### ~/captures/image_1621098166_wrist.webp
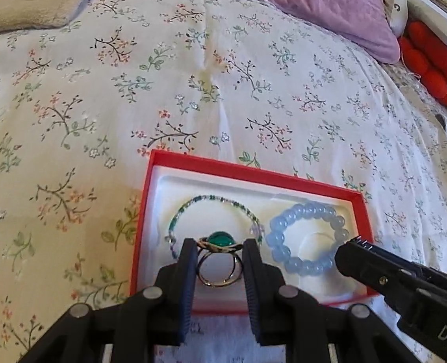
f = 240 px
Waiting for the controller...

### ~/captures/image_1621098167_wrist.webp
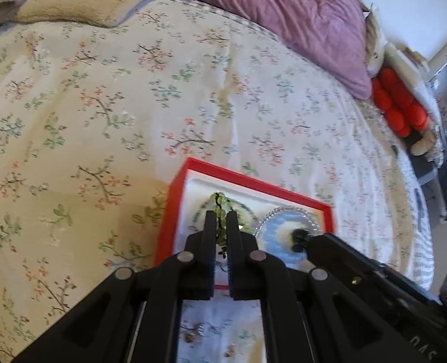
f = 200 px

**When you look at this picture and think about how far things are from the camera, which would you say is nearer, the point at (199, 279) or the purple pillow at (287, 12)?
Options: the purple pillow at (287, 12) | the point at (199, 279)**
the point at (199, 279)

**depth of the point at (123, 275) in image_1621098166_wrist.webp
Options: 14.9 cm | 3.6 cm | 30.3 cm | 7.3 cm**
14.9 cm

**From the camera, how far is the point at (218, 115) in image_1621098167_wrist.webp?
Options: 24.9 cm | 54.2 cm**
24.9 cm

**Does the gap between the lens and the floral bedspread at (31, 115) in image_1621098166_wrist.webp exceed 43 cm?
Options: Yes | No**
No

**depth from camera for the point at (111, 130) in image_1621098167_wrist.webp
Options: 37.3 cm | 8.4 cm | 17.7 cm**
17.7 cm

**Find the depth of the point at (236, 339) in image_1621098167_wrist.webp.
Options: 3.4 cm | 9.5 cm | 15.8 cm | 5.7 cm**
15.8 cm

